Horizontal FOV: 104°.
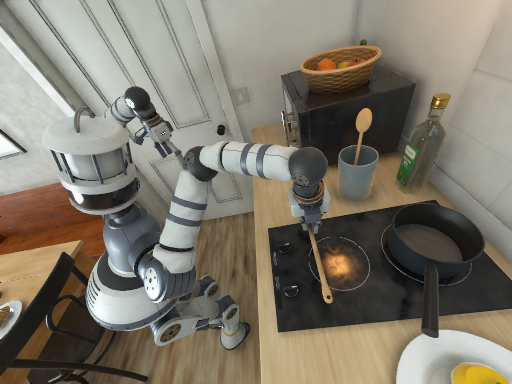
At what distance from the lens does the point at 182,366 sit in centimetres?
121.9

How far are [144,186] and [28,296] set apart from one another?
870mm

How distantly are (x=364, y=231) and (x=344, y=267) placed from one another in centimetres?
13.0

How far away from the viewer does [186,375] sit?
3.882 feet

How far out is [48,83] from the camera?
1.051m

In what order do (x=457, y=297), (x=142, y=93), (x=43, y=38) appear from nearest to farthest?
(x=457, y=297), (x=142, y=93), (x=43, y=38)

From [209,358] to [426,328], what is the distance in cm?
131.1

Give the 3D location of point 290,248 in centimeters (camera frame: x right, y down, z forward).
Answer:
(10.2, 16.8, 59.9)

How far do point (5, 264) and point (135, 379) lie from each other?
3.162 ft

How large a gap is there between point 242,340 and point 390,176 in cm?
116.4

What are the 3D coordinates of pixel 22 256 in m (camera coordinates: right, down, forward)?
(-1.297, 0.358, 1.123)

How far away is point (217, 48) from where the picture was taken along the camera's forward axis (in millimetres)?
988

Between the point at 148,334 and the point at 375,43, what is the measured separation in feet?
6.843

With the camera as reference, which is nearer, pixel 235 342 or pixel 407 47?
pixel 407 47

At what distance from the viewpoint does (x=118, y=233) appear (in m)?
0.549

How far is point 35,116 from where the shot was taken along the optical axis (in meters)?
1.180

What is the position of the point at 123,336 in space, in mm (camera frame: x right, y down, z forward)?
(-933, 1017, 1423)

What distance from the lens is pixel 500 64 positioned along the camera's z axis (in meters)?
0.406

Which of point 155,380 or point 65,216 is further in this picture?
point 65,216

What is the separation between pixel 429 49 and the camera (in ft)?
1.881

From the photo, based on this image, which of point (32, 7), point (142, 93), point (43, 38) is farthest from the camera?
point (43, 38)

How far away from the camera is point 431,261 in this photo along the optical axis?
41.4cm

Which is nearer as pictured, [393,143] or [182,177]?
[182,177]
